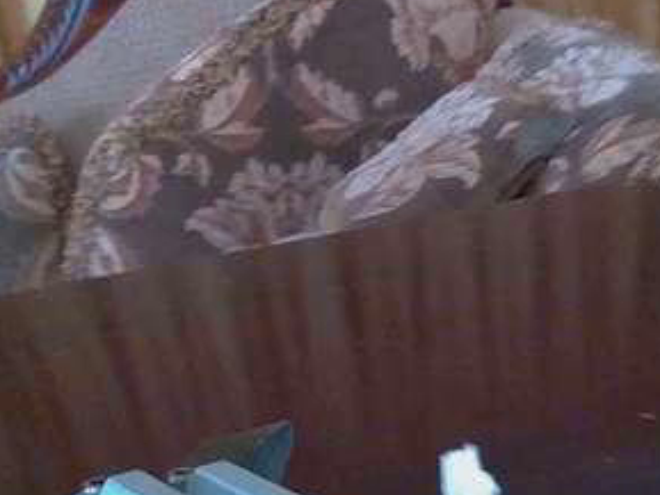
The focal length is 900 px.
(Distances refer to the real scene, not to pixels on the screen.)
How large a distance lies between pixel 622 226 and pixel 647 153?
1.520 ft

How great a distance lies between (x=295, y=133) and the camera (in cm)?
146.5

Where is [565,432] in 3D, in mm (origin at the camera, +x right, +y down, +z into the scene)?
(100, 78, 370)

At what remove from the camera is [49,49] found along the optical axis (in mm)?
1673

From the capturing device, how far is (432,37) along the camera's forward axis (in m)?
1.450

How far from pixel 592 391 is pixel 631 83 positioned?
846 mm

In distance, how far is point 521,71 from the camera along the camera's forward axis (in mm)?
1372

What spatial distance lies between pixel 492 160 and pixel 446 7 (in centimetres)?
41.8

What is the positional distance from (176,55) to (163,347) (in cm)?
121.1

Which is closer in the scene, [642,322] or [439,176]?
[642,322]

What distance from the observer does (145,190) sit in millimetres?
1459

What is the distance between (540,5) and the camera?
2298 millimetres

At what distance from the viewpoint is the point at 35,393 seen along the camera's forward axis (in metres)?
0.458

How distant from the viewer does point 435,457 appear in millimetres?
370

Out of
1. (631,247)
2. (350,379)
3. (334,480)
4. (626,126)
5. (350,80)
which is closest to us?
(334,480)

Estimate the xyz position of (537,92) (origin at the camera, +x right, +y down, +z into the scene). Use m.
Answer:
(0.297, -0.222, 1.247)

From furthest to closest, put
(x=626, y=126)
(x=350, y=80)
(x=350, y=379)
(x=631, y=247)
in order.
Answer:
(x=350, y=80) > (x=626, y=126) > (x=631, y=247) > (x=350, y=379)

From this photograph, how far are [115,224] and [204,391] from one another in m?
1.073

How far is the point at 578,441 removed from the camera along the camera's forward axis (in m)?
0.364

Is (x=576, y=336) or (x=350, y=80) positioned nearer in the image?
(x=576, y=336)

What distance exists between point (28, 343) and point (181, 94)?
1019 millimetres

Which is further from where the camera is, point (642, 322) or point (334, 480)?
point (642, 322)

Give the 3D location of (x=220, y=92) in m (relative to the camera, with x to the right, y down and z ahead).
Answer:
(-0.170, -0.249, 1.465)
